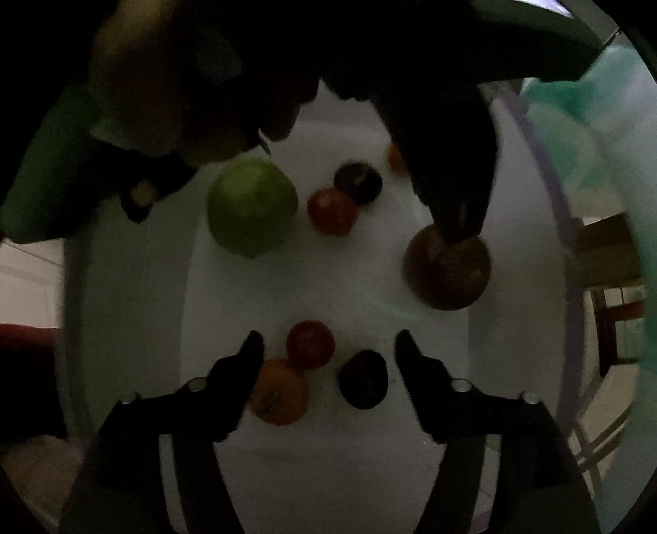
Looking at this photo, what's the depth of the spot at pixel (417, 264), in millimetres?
163 millimeters
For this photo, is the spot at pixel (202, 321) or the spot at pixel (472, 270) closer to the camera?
The spot at pixel (472, 270)
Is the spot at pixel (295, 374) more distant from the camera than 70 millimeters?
Yes
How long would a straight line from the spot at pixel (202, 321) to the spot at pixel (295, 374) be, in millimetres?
86 millimeters
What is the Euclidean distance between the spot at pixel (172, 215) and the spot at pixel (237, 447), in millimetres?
192 millimeters
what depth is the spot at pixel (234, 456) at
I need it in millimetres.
156 millimeters
